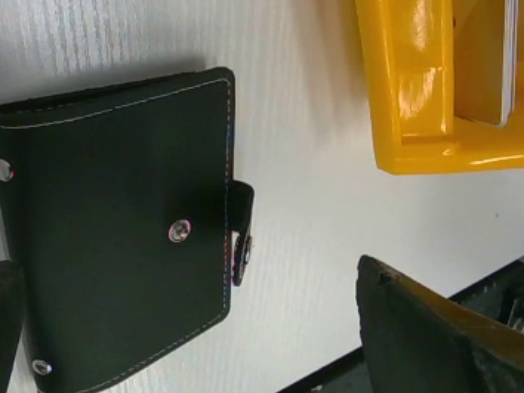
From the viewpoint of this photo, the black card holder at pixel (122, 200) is one hundred seventy-eight millimetres away.
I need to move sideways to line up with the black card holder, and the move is twenty millimetres to the left.
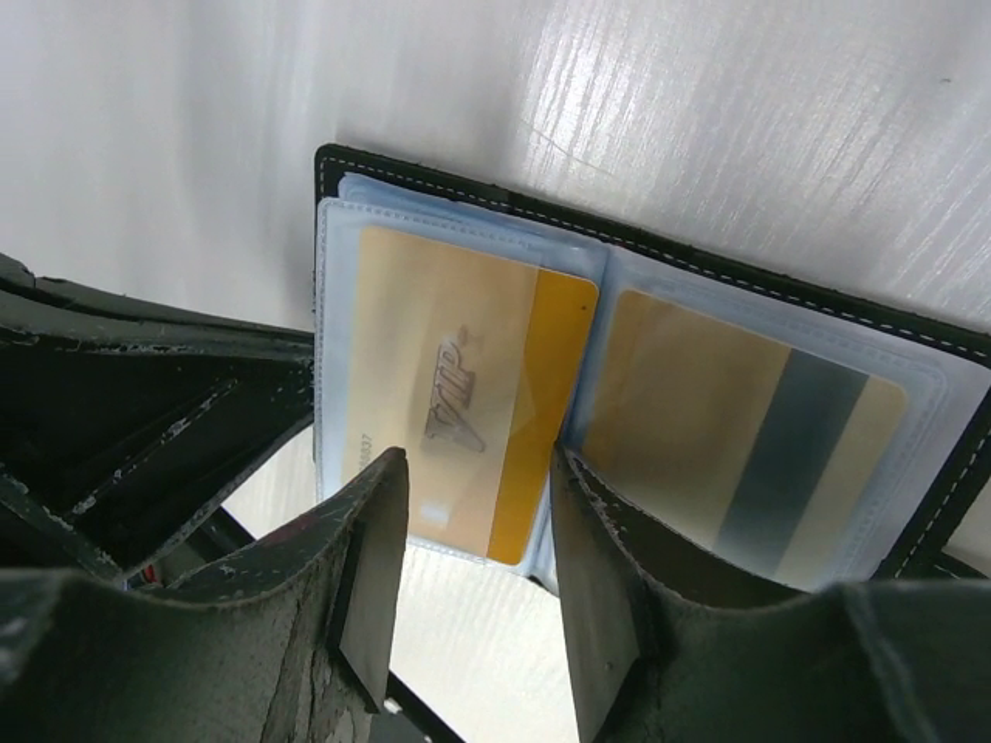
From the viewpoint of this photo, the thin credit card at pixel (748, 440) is one hundred fifteen millimetres away.
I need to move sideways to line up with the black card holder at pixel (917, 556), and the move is seventy-nine millimetres to the right.
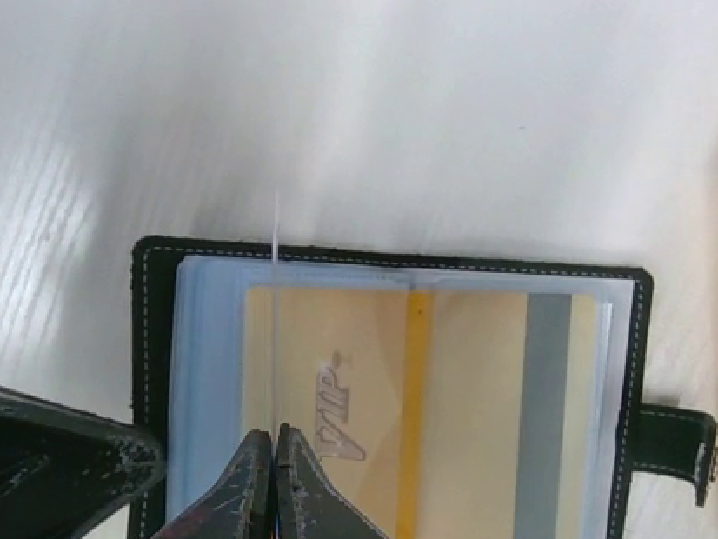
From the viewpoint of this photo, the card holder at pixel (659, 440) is two hundred one millimetres away.
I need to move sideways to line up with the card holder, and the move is one hundred thirteen millimetres to the right.
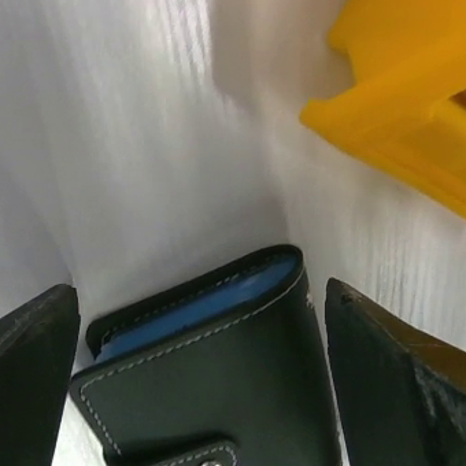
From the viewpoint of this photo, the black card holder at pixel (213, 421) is one hundred sixty-seven millimetres away.
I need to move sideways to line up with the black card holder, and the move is five millimetres to the right.
